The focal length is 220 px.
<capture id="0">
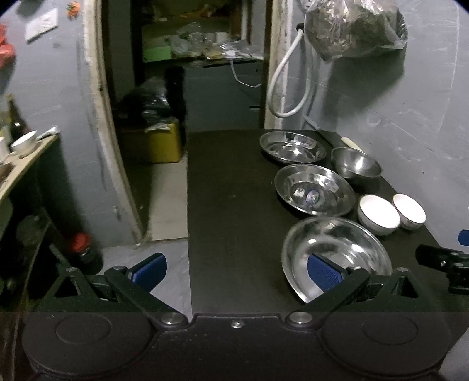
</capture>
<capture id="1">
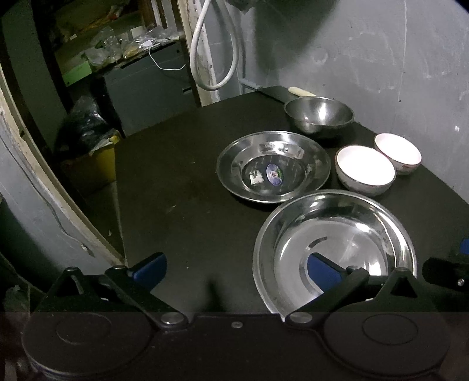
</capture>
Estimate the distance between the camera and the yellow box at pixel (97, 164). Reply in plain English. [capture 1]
The yellow box at pixel (97, 164) sits 141.0 cm from the camera.
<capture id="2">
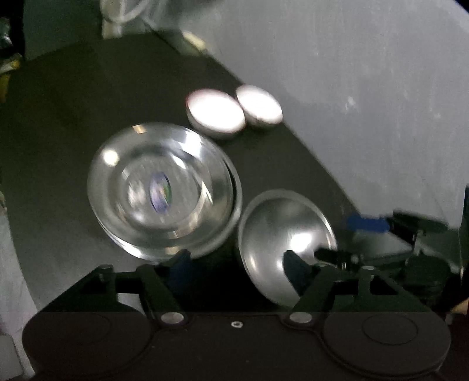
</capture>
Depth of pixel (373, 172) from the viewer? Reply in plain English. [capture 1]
The photo places pixel (373, 172) at a depth of 25.1 cm.
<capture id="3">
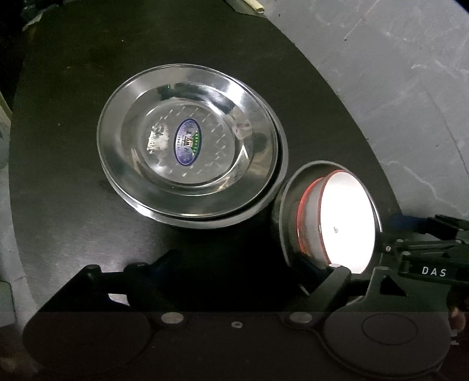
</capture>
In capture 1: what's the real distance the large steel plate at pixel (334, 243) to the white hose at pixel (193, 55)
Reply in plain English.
distance from the large steel plate at pixel (334, 243) to the white hose at pixel (193, 55) is roughly 60.0 cm
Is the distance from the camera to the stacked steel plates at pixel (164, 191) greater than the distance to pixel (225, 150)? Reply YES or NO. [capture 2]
NO
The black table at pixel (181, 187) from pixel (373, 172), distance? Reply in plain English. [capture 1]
Taking depth into account, the black table at pixel (181, 187) and pixel (373, 172) are 27.2 cm apart.
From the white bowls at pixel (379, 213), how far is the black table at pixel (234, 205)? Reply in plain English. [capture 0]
As the crow flies, the white bowls at pixel (379, 213) to the black table at pixel (234, 205) is 26.1 cm.
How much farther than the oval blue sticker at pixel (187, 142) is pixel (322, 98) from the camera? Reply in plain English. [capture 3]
Taking the oval blue sticker at pixel (187, 142) as the reference, pixel (322, 98) is farther away by 11.6 cm.
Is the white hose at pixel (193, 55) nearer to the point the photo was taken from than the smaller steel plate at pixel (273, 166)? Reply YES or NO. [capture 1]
NO
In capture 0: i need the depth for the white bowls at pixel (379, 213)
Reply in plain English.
The distance between the camera and the white bowls at pixel (379, 213) comes out to 32.9 cm.
